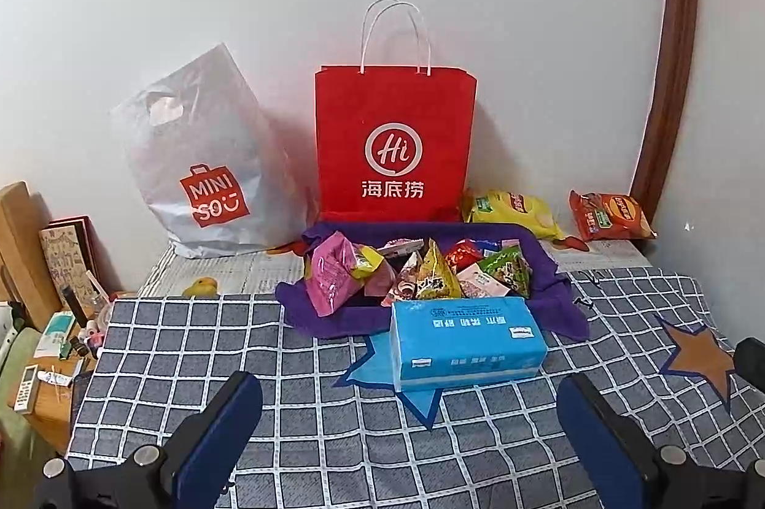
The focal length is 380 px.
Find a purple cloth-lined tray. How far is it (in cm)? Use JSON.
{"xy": [550, 303], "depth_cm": 45.6}
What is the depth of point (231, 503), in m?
0.26
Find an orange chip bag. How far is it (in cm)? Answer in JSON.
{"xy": [605, 217], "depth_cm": 68.1}
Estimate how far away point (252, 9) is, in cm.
47.1
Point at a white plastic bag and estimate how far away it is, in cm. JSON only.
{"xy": [209, 164], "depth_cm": 45.5}
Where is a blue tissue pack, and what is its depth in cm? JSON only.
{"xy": [444, 341], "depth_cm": 36.7}
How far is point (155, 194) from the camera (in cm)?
47.8
